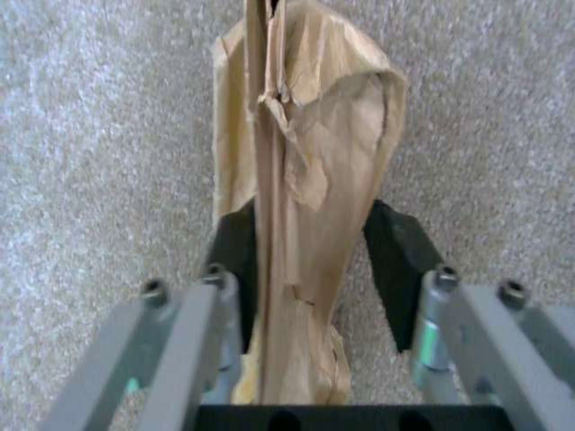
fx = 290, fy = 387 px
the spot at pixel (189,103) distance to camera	15.6 cm
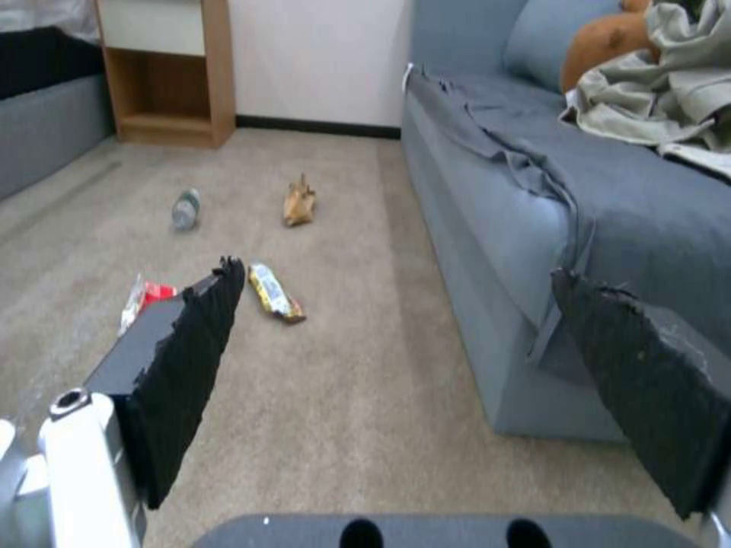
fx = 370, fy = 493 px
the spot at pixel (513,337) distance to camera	51.9 cm
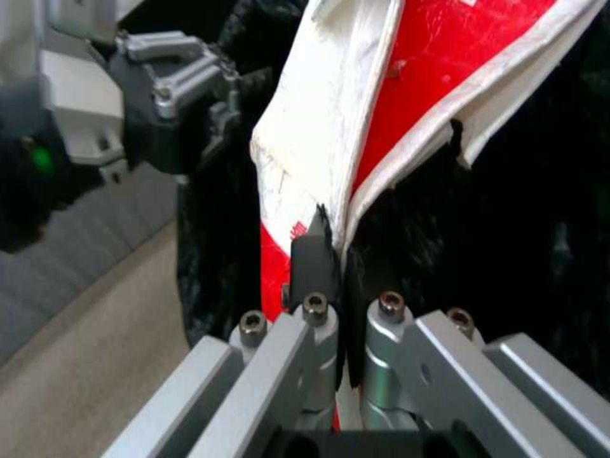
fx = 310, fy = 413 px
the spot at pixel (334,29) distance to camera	14.7 cm
